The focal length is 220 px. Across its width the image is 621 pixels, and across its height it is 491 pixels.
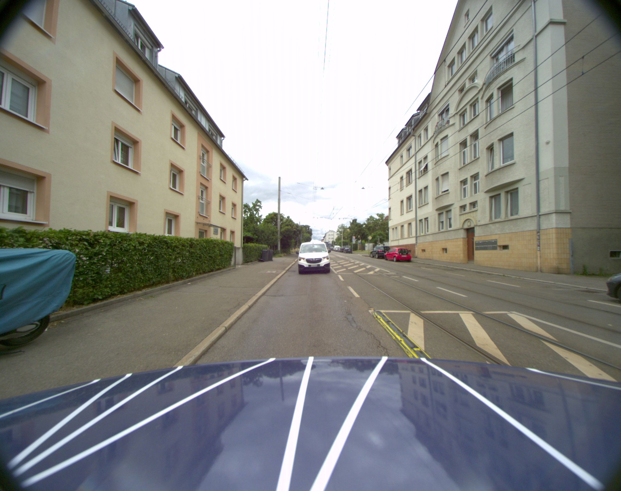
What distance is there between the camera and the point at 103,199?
25.2 ft

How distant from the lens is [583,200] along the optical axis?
10.8m

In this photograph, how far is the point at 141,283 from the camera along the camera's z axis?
601 cm

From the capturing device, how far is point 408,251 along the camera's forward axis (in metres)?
21.8

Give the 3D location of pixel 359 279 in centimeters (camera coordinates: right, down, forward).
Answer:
(216, 141, 990)

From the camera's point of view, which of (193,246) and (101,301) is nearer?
(101,301)

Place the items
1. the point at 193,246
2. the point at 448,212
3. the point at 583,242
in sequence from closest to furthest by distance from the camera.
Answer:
the point at 193,246
the point at 583,242
the point at 448,212

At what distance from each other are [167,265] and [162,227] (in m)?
4.77

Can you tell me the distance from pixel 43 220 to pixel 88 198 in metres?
1.50

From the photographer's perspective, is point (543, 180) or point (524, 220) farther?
point (524, 220)

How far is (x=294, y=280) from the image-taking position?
1033 centimetres

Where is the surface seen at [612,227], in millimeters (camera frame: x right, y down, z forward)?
(14847, -983, 10743)

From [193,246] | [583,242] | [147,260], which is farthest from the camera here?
[583,242]

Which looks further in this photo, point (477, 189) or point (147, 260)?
point (477, 189)

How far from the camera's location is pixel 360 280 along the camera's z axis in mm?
9589

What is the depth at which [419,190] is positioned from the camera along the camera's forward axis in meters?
24.6

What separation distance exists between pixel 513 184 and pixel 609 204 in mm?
3844

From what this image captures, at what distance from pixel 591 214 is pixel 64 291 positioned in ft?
63.0

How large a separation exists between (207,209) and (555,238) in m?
19.9

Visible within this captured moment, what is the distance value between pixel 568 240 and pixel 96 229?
20.2 m

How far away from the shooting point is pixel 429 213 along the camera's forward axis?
22389mm

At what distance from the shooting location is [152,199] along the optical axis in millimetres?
10025

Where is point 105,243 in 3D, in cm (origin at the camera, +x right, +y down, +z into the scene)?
(-466, -10, 491)
